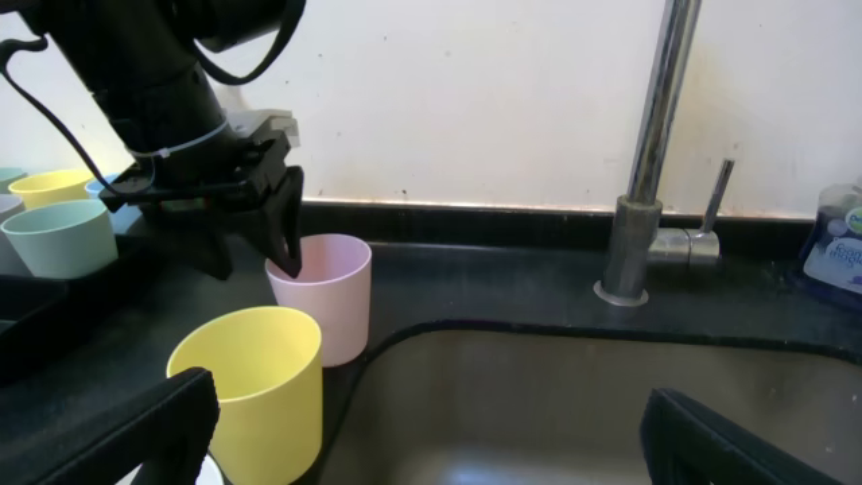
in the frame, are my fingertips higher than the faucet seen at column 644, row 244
No.
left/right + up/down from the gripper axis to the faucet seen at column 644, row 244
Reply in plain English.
The sideways and vertical offset from the gripper's axis to the faucet seen at column 644, row 244 is 17.7 cm right and 9.8 cm down.
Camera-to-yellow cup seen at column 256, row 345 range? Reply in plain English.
Judging by eye, the yellow cup seen at column 256, row 345 is 26.4 cm from the camera.
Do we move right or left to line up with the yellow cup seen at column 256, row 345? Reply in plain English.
The side of the gripper that the yellow cup seen at column 256, row 345 is on is the left.
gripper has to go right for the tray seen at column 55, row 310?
no
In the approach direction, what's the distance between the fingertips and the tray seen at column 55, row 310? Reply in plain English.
Looking down the gripper's axis, the fingertips are behind the tray seen at column 55, row 310 by 20.9 cm.
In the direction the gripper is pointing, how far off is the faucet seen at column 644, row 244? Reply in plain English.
Only counting the approach direction, the faucet seen at column 644, row 244 is forward of the fingertip plane by 26.2 cm.
